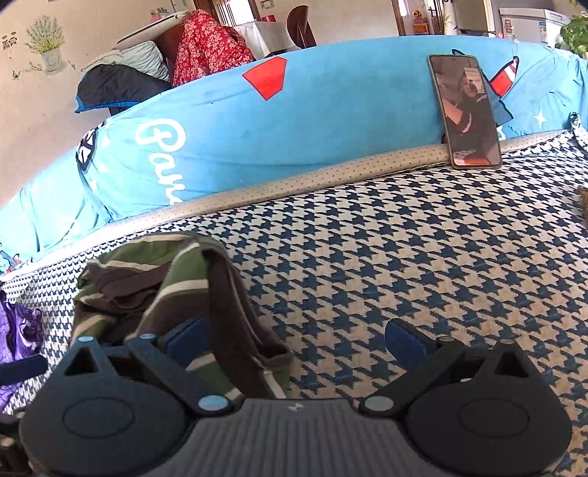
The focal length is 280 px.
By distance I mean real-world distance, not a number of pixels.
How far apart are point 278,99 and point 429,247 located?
26.2 centimetres

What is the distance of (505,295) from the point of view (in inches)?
6.89

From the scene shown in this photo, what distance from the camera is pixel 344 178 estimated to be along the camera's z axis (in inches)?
13.56

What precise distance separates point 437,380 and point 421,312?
0.14m

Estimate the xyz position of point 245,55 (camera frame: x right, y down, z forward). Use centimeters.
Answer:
(-21.7, -83.1, 106.9)

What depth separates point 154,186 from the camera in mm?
400

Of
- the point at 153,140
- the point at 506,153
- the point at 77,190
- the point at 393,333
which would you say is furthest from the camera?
the point at 77,190

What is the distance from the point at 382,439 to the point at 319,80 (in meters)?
0.38

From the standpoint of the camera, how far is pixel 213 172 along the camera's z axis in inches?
15.19

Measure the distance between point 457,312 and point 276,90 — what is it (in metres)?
0.33

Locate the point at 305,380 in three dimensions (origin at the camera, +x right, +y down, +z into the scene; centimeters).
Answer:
(0.8, 10.1, 18.2)

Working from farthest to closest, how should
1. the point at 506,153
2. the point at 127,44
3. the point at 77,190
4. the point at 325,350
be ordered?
the point at 127,44
the point at 77,190
the point at 506,153
the point at 325,350

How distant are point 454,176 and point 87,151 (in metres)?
0.57

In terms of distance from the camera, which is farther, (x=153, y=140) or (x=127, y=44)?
(x=127, y=44)

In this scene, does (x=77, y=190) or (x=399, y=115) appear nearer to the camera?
(x=399, y=115)

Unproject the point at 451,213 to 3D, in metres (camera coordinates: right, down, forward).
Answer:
(0.159, -0.027, 0.254)

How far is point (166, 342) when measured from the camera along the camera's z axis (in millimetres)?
91

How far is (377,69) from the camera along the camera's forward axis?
0.31m

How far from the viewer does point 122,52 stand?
1.02m

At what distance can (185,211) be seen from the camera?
0.38 metres

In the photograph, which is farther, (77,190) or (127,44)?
(127,44)

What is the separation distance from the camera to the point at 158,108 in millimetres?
357

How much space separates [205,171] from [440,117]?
0.34 m
